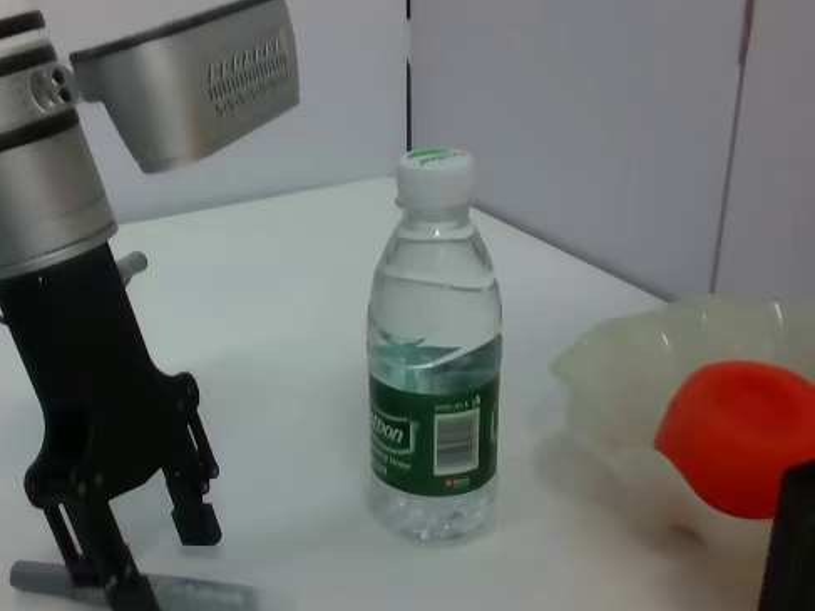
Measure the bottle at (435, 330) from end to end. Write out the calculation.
Physical size ≈ 17.9 cm
Endpoints: (435, 149), (435, 539)
Apparent size = 539 - 149 = 390 px
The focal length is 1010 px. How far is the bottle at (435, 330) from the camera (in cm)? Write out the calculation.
Depth = focal length * physical size / apparent size = 1010 * 17.9 / 390 = 46.4 cm
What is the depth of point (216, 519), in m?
0.476
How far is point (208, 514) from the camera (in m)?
0.466
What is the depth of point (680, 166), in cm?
66.9
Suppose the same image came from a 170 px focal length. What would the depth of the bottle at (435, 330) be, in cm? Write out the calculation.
Depth = focal length * physical size / apparent size = 170 * 17.9 / 390 = 7.8 cm
